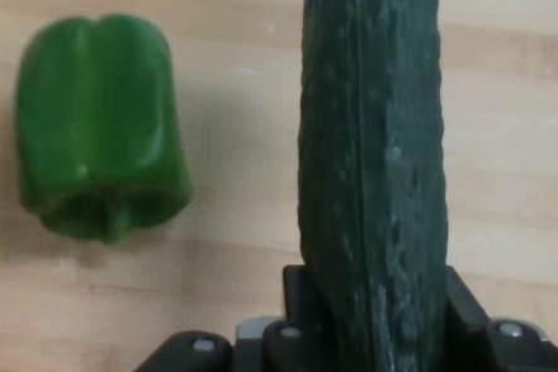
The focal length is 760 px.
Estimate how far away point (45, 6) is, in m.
0.36
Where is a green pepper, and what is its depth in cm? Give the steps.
Pixel: (99, 151)
Opposite edges: (94, 20), (109, 243)
Span in the image = √((109 − 94)² + (243 − 20)²) = 224 px
Physical span ≈ 8.9 cm
Distance from the camera = focal length × physical span ÷ span in the image = 760 × 8.9 ÷ 224 = 30.2 cm
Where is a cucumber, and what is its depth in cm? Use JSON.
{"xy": [373, 213], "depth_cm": 14.7}
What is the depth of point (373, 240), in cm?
14.6
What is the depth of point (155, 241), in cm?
32.9
